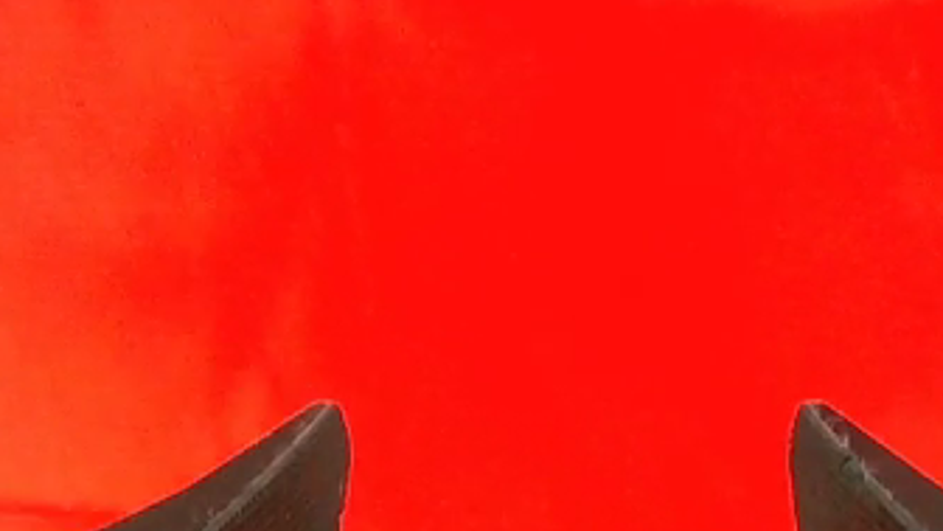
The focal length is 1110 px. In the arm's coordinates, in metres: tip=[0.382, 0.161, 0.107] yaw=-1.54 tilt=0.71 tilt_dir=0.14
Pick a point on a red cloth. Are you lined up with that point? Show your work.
Red cloth: at (571, 37)
Spot straight below the gripper: (608, 307)
Offset right in the image ≈ -0.009 m
Offset up in the image ≈ 0.057 m
Image right, in the arm's axes = (cos(yaw), sin(yaw)) = (cos(-1.54), sin(-1.54)) = (0.031, -1.000)
Image up, in the arm's axes = (-sin(yaw), cos(yaw)) = (1.000, 0.031)
Move = offset right × image right + offset up × image up = -0.009 × (0.031, -1.000) + 0.057 × (1.000, 0.031) = (0.057, 0.011) m
Target = tip + move = (0.382, 0.161) + (0.057, 0.011) = (0.439, 0.172) m
Length of the move = √(0.057² + 0.011²) = 0.058 m
Lined up (within 0.02 m)? 0.058 ≥ 0.02, so no
